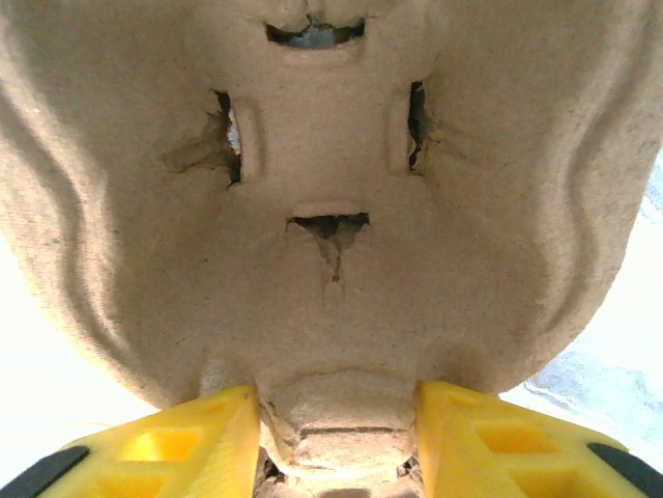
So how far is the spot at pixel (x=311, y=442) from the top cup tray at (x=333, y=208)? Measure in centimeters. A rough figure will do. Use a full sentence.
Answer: The 3D distance between the spot at pixel (x=311, y=442) and the top cup tray at (x=333, y=208) comes to 6 cm.
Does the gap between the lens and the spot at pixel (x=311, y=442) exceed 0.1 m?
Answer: No
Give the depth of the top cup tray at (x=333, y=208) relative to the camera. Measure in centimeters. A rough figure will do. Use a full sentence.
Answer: From the viewpoint of this photo, the top cup tray at (x=333, y=208) is 11 cm away.
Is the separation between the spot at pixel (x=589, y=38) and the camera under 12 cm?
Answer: Yes
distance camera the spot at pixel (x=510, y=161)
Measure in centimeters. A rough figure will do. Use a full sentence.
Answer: The range from the camera to the spot at pixel (x=510, y=161) is 8 cm.
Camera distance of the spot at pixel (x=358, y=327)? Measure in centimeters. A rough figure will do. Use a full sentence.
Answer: The spot at pixel (x=358, y=327) is at a depth of 9 cm.
